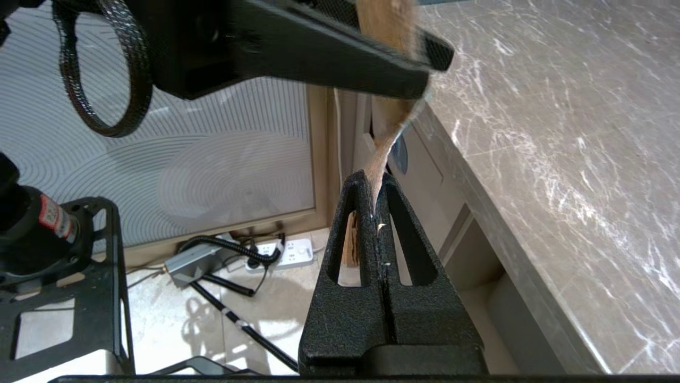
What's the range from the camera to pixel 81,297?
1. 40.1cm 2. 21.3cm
1
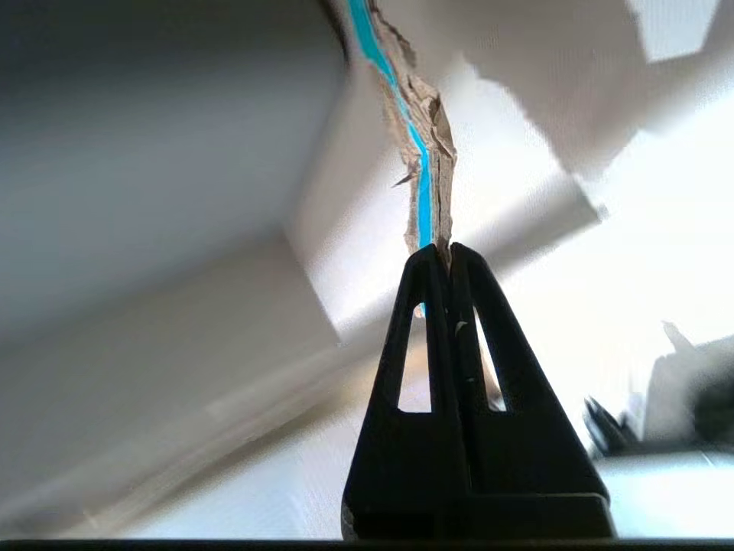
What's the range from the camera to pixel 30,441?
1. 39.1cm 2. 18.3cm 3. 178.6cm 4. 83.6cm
1
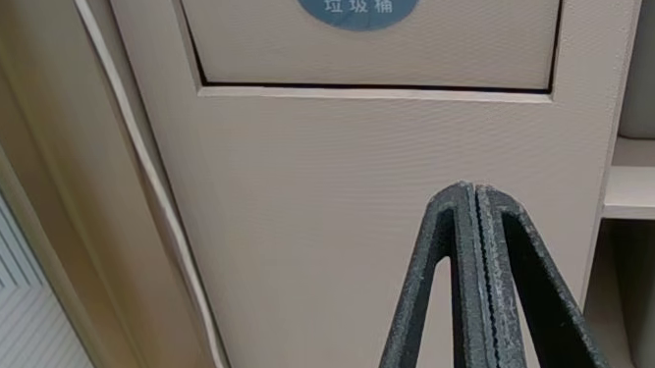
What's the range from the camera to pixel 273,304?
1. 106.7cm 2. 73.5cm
2
